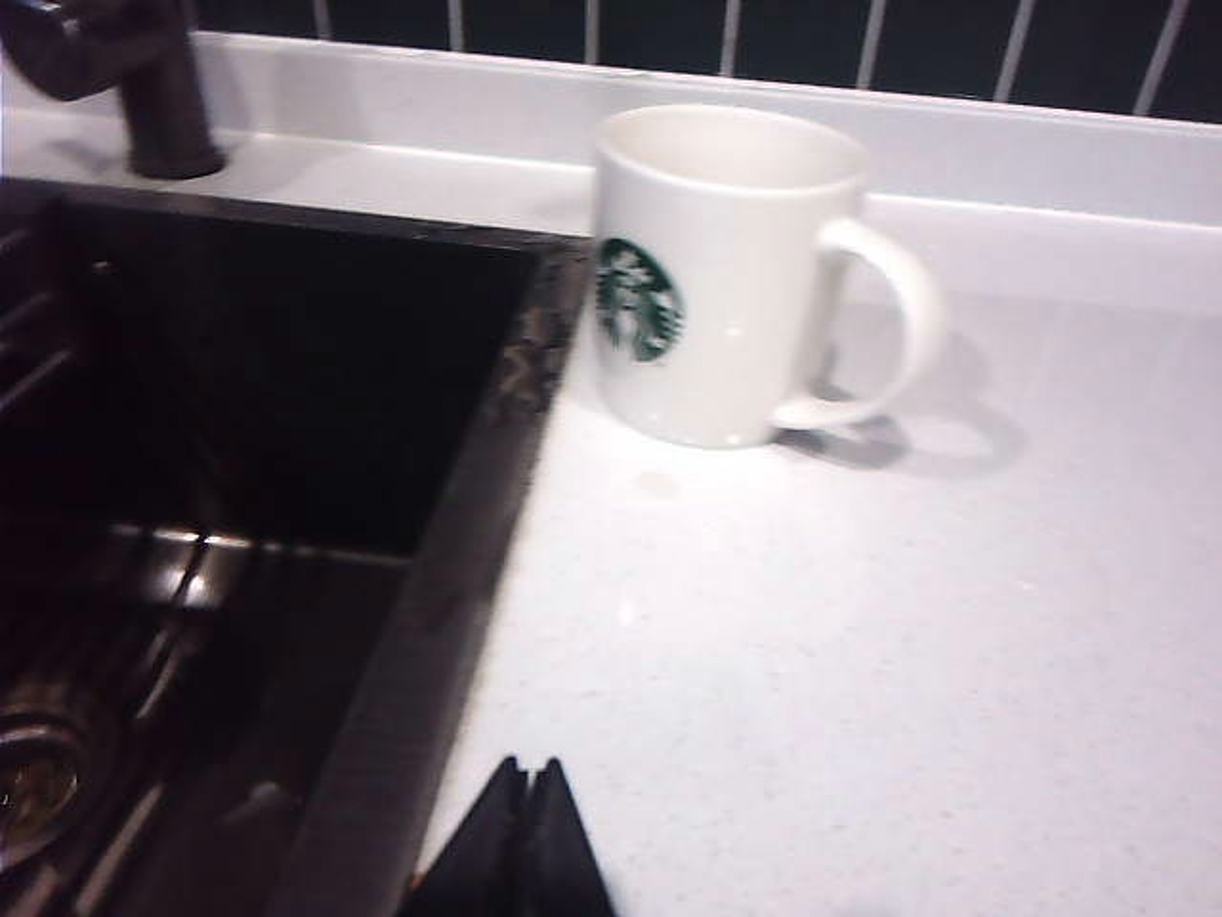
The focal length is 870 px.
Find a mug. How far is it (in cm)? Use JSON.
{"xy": [736, 277], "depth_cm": 25.1}
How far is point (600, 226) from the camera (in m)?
0.270
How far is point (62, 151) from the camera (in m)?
0.466
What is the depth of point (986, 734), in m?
0.207
